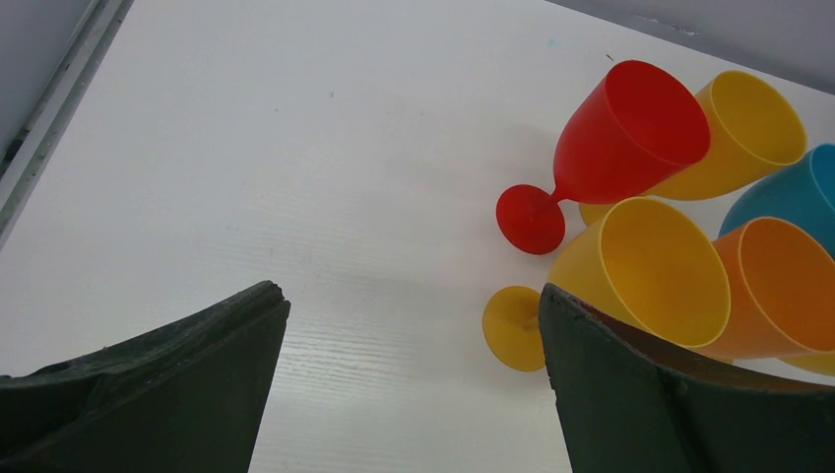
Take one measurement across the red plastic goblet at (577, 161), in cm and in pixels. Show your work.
Real size ≈ 18.2 cm
Endpoints: (496, 211), (690, 93)
Size in pixels = √((690 - 496)² + (211 - 93)²) = 227 px
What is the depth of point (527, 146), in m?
0.457
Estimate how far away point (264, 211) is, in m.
0.354
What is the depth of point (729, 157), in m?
0.293
